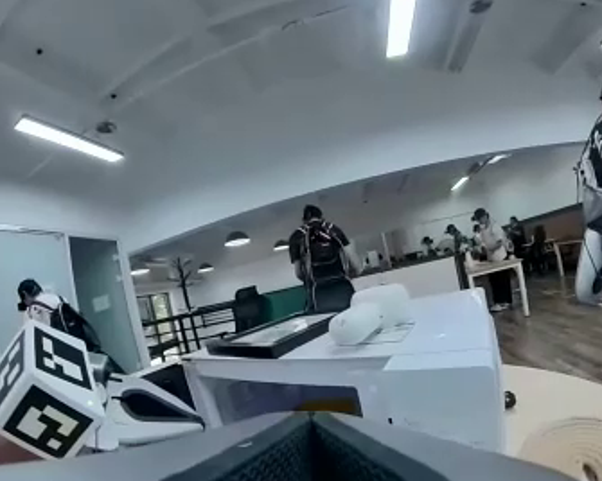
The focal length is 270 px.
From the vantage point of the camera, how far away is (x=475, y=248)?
11.757 feet

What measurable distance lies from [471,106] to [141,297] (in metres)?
6.138

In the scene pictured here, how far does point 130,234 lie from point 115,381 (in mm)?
4568

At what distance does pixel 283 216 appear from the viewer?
4683 mm

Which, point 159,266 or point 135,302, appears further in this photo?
point 159,266

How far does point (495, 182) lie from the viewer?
4504mm

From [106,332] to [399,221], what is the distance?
5.371m

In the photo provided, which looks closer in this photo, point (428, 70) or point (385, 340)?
point (385, 340)

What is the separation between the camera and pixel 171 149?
3.928 meters

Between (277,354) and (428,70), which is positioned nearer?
(277,354)

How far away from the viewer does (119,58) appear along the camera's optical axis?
7.938 ft

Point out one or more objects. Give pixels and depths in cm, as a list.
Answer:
- microwave (424, 361): 17.5 cm

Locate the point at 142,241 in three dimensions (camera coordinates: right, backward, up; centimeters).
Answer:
(-245.0, -393.5, 3.5)

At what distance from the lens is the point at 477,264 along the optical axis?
337.2cm

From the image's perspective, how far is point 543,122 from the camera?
276.3 centimetres

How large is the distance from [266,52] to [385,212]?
126.16 inches

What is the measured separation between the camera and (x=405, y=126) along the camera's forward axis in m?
3.199

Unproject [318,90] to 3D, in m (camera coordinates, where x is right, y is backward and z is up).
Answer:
(0.224, -3.477, 2.014)
